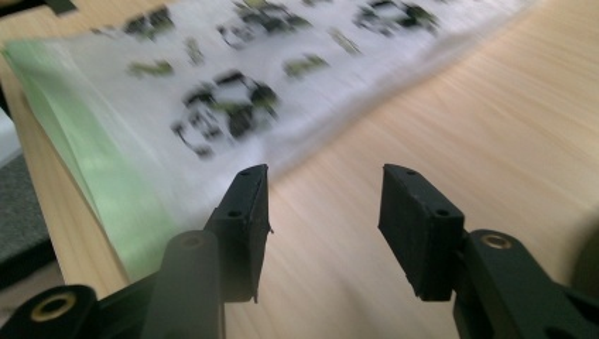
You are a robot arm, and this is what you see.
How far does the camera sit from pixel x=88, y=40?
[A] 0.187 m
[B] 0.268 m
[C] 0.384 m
[B] 0.268 m

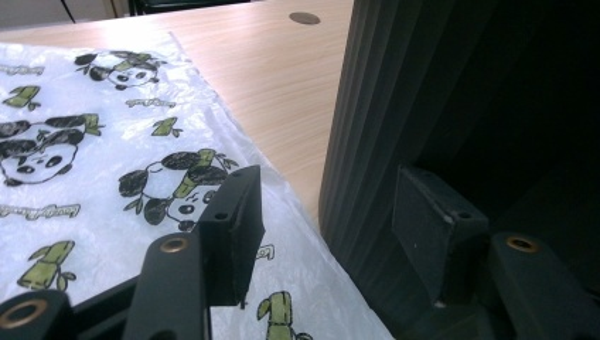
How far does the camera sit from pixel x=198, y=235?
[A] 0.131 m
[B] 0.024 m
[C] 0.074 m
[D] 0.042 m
[C] 0.074 m

